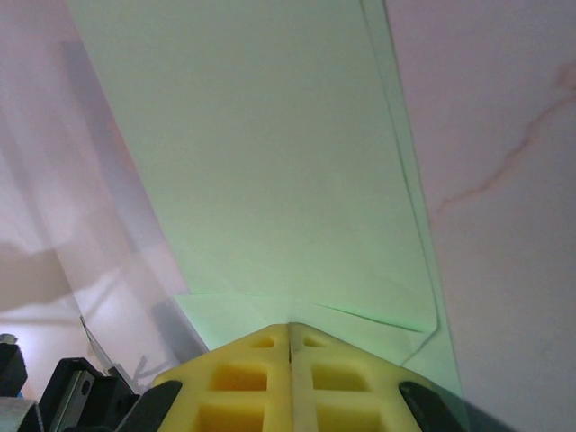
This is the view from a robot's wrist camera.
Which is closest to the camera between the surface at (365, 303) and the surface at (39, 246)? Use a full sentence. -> From the camera's viewpoint, the closer of the surface at (365, 303) and the surface at (39, 246) is the surface at (365, 303).
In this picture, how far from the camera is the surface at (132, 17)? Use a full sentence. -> The photo places the surface at (132, 17) at a depth of 0.098 m.
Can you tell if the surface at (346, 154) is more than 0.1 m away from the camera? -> No
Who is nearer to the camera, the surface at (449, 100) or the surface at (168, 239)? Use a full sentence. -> Of the surface at (449, 100) and the surface at (168, 239), the one in front from the camera's view is the surface at (449, 100).
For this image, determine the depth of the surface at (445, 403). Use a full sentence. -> The depth of the surface at (445, 403) is 0.063 m.
